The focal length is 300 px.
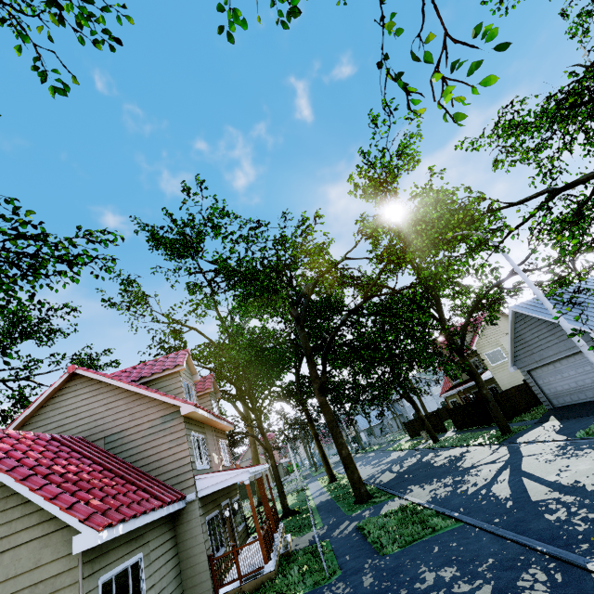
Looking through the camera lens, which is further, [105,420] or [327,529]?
[327,529]

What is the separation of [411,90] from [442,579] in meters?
9.55

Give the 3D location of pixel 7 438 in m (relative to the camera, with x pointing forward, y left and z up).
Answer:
(7.98, 7.76, -3.80)

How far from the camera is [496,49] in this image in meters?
3.01

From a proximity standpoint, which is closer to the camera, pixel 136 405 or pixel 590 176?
pixel 590 176

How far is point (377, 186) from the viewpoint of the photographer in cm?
1486

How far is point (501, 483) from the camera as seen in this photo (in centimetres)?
1110

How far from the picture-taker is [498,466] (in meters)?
13.2

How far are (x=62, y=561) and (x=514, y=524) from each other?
10.6m

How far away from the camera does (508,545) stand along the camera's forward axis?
700 cm

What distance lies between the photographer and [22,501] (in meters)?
6.45

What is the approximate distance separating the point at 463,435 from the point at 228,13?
2985cm

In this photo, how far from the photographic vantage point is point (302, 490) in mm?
31891

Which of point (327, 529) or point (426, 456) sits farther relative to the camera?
point (426, 456)

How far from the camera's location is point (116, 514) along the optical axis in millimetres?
6734

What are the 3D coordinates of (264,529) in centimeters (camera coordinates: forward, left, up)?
(1120, 124, -877)

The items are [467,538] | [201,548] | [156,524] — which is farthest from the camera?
[201,548]

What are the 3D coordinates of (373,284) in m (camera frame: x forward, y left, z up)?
(16.98, -4.38, 0.72)

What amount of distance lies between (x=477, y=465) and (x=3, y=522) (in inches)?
700

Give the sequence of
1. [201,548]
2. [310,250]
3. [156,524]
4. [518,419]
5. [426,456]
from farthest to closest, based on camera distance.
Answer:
[426,456] > [518,419] > [310,250] > [201,548] > [156,524]

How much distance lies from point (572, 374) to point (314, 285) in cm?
1607

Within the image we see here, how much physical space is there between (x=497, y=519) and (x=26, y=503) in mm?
11933

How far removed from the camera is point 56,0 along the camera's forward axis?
411cm
